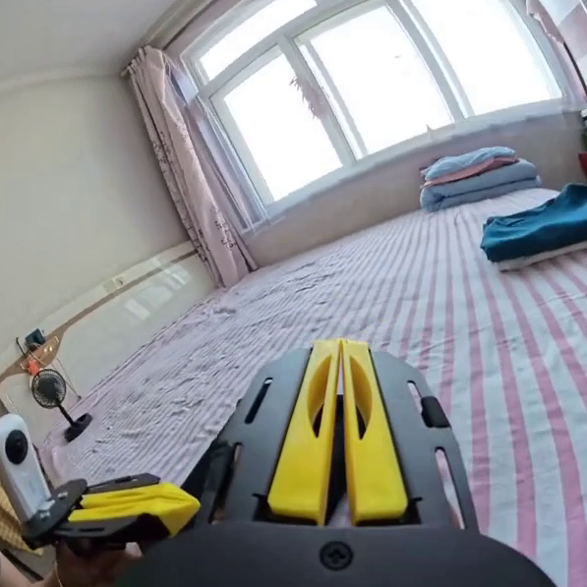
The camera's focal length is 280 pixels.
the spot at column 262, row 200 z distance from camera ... 3.35 m
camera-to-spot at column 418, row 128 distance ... 2.30 m
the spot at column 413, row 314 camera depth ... 0.63 m
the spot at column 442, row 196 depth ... 1.61 m
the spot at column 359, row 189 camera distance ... 2.47 m
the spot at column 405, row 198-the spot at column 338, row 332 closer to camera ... the spot at column 338, row 332
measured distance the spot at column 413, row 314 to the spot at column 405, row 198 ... 2.01 m
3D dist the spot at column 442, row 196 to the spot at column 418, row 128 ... 1.21 m
